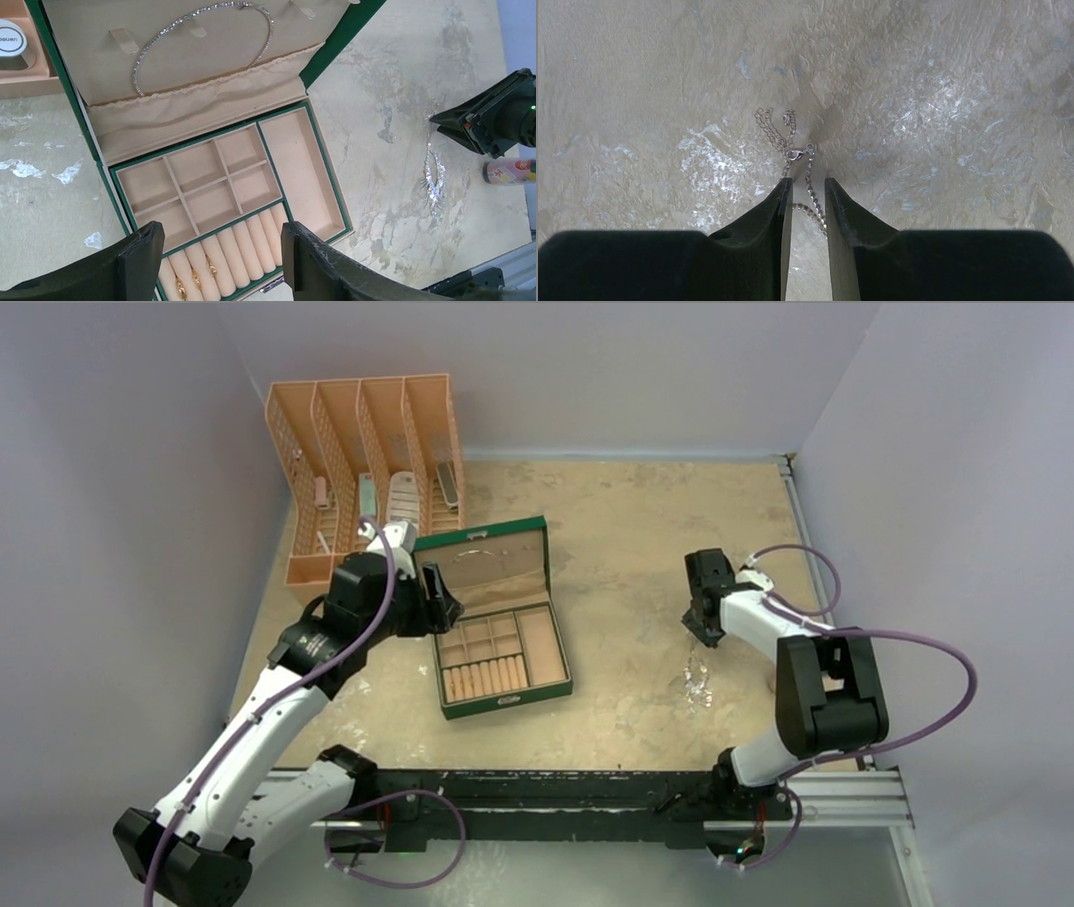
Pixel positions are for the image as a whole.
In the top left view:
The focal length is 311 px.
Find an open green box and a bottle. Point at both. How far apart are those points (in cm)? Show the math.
Open green box: pixel (343, 29), depth ≈ 26.6 cm
Bottle: pixel (513, 171), depth ≈ 51.4 cm
Offset in the image plane ≈ 38.6 cm
Depth offset = 51.4 − 26.6 = 24.8 cm
Straight-line distance = √(offset in the image plane² + depth offset²) = √(38.6² + 24.8²) = 45.9 cm
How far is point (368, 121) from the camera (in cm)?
45.3
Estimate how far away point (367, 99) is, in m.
0.46
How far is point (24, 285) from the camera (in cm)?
7.2
